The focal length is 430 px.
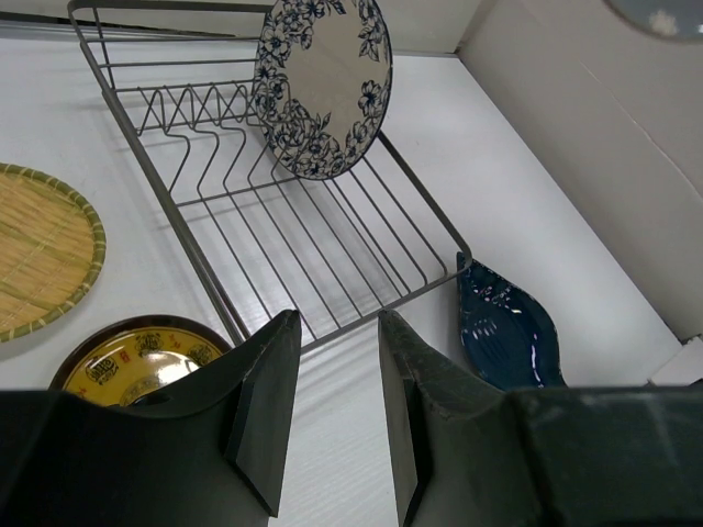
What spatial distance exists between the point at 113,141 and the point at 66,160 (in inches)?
2.13

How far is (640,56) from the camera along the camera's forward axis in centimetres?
69.1

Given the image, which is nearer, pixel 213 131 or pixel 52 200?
pixel 52 200

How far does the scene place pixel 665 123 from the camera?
0.687 metres

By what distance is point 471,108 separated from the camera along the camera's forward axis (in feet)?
2.705

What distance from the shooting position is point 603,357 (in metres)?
0.609

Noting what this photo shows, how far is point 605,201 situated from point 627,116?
0.486 feet

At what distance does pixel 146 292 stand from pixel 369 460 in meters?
0.263

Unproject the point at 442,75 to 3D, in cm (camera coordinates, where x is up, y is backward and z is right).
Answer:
(38.4, -84.4, 17.3)

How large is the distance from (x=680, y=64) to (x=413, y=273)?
54.4 cm

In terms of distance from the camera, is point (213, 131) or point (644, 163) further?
point (644, 163)

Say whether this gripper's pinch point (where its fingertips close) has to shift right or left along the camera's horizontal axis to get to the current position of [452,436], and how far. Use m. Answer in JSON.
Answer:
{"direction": "right", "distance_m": 0.016}

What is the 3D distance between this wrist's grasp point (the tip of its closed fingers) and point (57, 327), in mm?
319

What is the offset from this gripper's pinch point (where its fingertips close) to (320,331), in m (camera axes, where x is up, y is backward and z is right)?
(-0.048, -0.302, -0.030)

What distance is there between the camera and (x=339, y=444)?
1.318 feet

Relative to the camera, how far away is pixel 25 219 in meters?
0.380

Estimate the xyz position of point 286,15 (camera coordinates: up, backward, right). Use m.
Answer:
(0.273, -0.459, -0.074)

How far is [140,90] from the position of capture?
1.671 ft

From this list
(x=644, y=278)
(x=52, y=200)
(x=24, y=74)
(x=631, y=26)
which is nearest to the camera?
(x=52, y=200)

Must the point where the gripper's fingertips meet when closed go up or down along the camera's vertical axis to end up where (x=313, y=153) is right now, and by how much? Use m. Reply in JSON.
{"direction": "up", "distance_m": 0.149}

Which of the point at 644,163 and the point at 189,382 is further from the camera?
the point at 644,163

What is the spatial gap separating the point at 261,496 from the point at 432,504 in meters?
0.042

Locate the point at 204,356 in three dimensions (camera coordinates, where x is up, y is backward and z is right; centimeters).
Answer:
(-7.9, -38.9, -13.6)

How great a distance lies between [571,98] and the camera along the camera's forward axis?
79.3cm

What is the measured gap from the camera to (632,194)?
2.458 feet

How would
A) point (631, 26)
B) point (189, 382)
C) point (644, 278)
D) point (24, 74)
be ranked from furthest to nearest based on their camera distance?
point (644, 278)
point (631, 26)
point (24, 74)
point (189, 382)

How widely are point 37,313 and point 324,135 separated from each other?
31.7 centimetres
